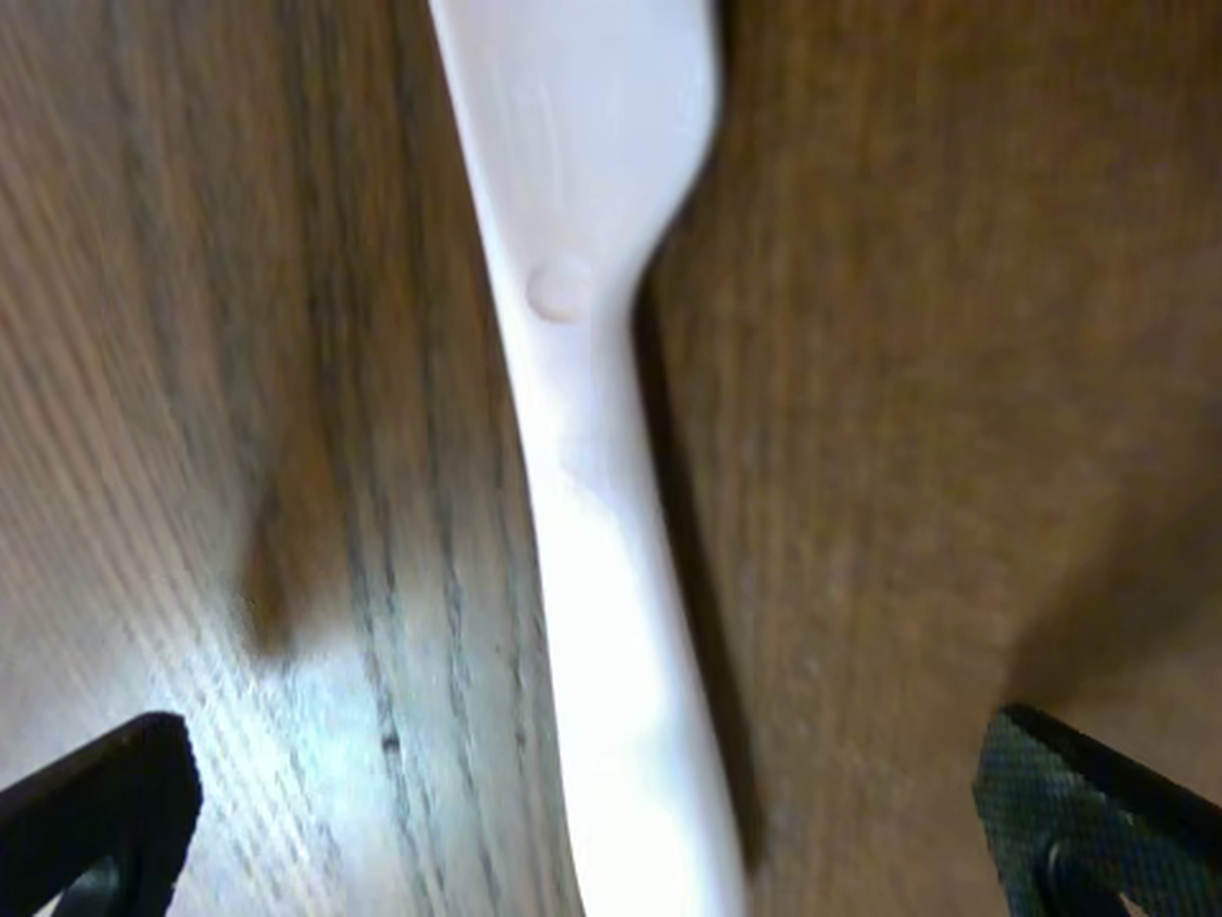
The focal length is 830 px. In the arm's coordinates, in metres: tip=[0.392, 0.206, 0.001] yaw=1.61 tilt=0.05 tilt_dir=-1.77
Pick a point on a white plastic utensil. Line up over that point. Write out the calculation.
White plastic utensil: pixel (604, 510)
Spot straight below the gripper: (589, 709)
Error right in the image ≈ 0.001 m
Error up in the image ≈ 0.027 m
Image right, in the arm's axes = (cos(yaw), sin(yaw)) = (cos(1.61), sin(1.61)) = (-0.039, 0.999)
Image up, in the arm's axes = (-sin(yaw), cos(yaw)) = (-0.999, -0.039)
Move = error right × image right + error up × image up = 0.001 × (-0.039, 0.999) + 0.027 × (-0.999, -0.039) = (-0.027, 0.000) m
New position = tip + move = (0.392, 0.206) + (-0.027, 0.000) = (0.365, 0.206) m
Distance to move = √((-0.027)² + 0.000²) = 0.027 m
Lined up before moving (within 0.02 m)? 0.027 ≥ 0.02, so no
